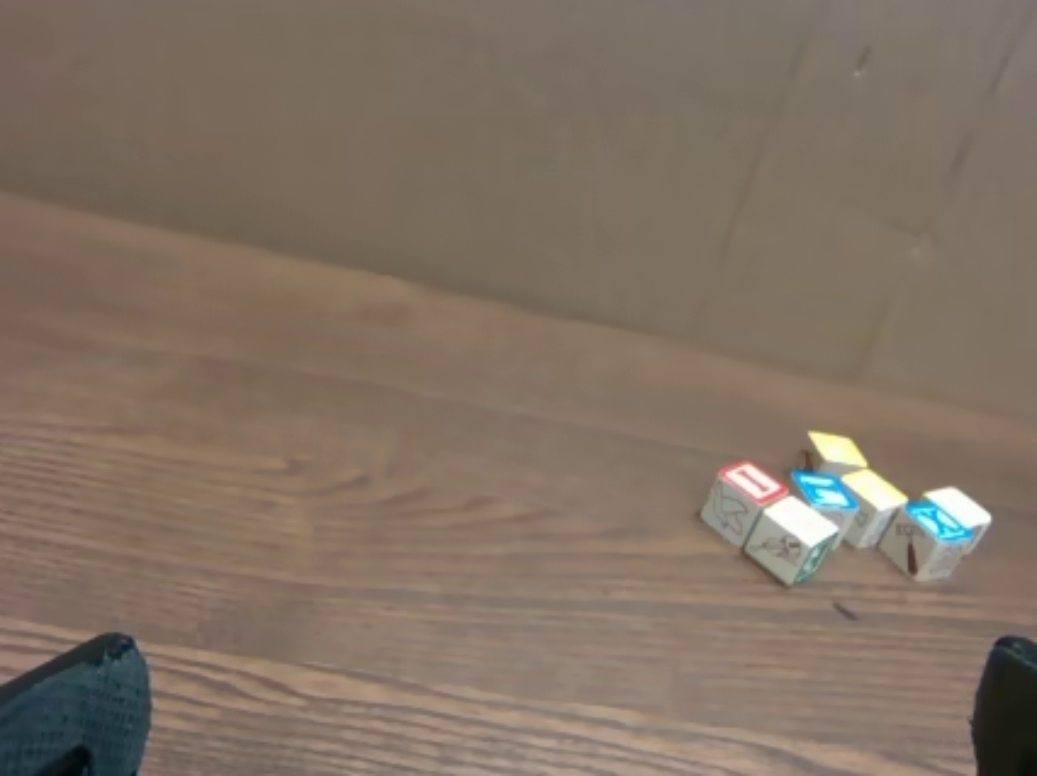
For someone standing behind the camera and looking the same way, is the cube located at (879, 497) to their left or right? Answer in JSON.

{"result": "right"}

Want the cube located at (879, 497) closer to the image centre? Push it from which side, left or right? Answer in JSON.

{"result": "right"}

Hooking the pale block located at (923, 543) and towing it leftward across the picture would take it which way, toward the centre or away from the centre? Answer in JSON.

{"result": "toward the centre"}

